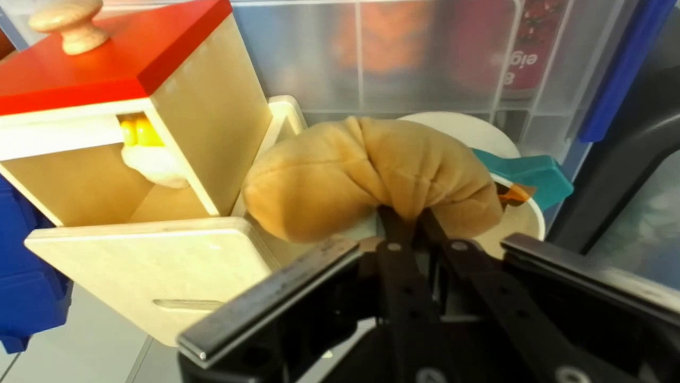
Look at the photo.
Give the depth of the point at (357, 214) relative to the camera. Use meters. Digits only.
0.161
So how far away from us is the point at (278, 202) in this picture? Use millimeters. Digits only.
160
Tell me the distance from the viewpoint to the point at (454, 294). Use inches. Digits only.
4.6
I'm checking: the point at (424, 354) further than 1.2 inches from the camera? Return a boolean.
True
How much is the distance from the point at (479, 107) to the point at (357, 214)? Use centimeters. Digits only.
13.1
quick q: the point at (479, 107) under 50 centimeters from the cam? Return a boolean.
True
